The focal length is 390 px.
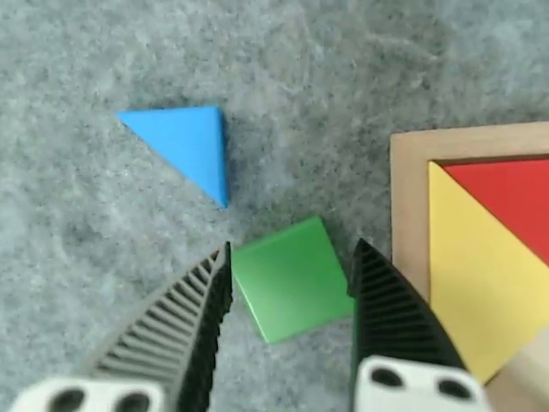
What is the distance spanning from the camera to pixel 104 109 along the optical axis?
129 millimetres

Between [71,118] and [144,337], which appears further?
[71,118]

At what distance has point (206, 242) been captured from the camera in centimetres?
13.8

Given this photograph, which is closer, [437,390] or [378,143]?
[437,390]

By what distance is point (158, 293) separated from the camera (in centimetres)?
10.1

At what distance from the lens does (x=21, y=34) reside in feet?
0.409

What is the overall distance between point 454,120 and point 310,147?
4.7 centimetres

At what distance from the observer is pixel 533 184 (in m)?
0.115

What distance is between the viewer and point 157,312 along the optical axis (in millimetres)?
95

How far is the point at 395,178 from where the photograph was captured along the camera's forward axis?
121mm

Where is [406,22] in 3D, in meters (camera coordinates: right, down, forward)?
(0.043, -0.056, 0.122)

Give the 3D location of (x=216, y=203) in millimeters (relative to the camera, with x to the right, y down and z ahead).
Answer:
(-18, 0, 135)

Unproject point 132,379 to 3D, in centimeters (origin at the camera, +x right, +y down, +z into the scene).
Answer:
(-2.7, 3.5, 7.7)

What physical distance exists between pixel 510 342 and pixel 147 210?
12.7 centimetres

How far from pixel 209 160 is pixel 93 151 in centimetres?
4.3

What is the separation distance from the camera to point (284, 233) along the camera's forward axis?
0.125 metres

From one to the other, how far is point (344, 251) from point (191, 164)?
0.196 ft

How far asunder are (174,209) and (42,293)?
0.194 feet

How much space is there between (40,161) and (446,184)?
130mm

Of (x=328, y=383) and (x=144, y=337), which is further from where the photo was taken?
(x=328, y=383)

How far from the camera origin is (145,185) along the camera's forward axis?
0.444ft
